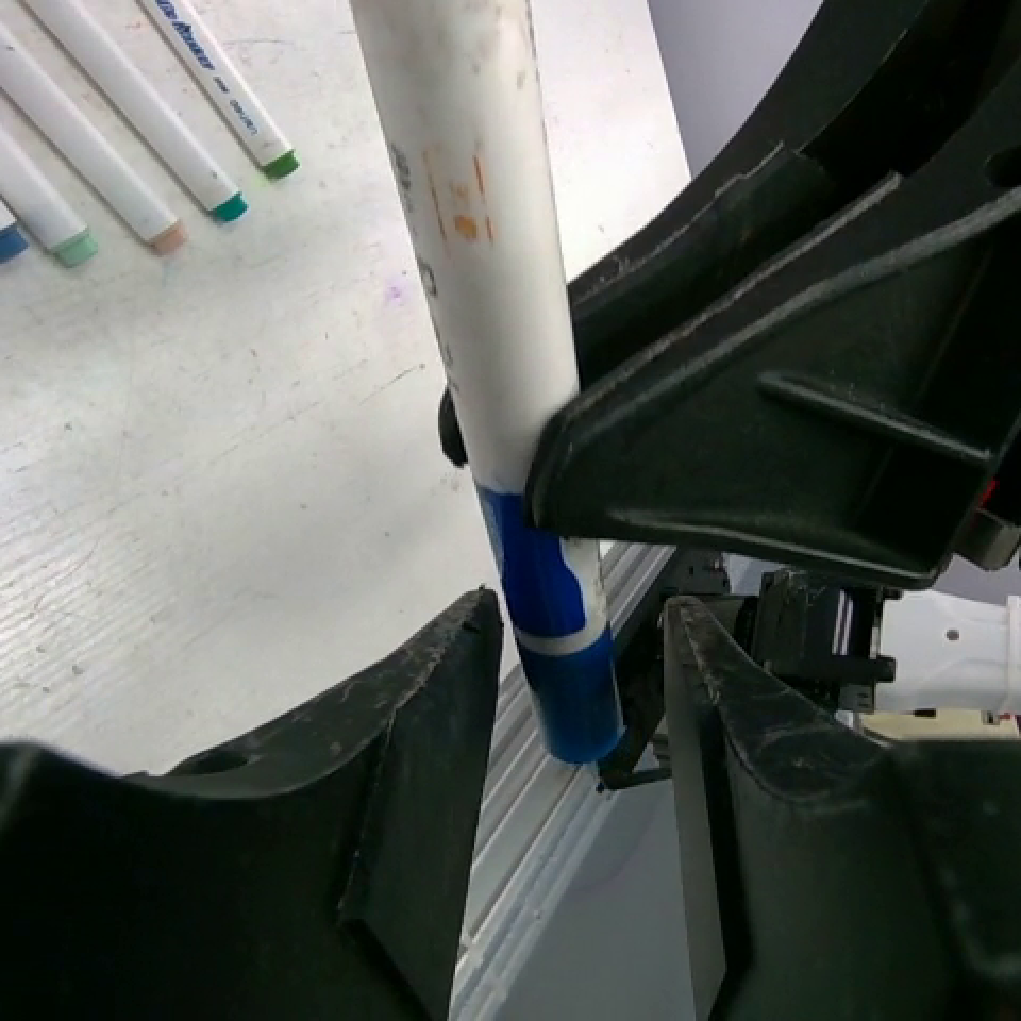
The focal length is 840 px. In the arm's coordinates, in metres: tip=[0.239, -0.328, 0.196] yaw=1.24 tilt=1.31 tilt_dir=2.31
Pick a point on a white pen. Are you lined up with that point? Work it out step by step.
White pen: pixel (88, 43)
Where the gripper would land if it went straight down: (50, 614)
Gap right in the picture ~ -0.009 m (as if seen from straight overhead; perspective puts the point's pixel right of the landing spot)
Gap up in the picture ~ 0.169 m
Picture right, in the arm's axes = (cos(yaw), sin(yaw)) = (cos(1.24), sin(1.24)) = (0.325, 0.946)
Picture up, in the arm's axes = (-sin(yaw), cos(yaw)) = (-0.946, 0.325)
Move = gap right * picture right + gap up * picture up = -0.009 * (0.325, 0.946) + 0.169 * (-0.946, 0.325) = (-0.163, 0.046) m
New position = tip + move = (0.239, -0.328) + (-0.163, 0.046) = (0.076, -0.282) m
Length of the move = sqrt((-0.163)**2 + 0.046**2) = 0.169 m
Lined up (within 0.02 m)? 0.169 >= 0.02, so no
